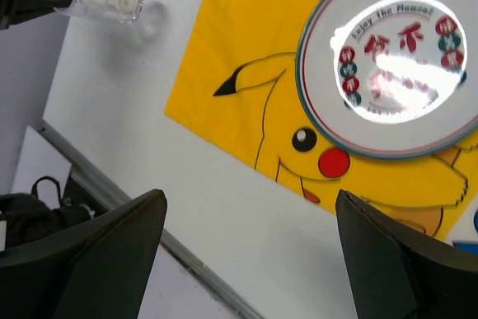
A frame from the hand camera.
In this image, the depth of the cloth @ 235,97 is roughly 42.0 cm.
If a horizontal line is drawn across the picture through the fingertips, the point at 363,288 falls below it.
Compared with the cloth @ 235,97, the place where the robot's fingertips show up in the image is lower.
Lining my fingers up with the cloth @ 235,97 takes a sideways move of 3.3 cm to the left.
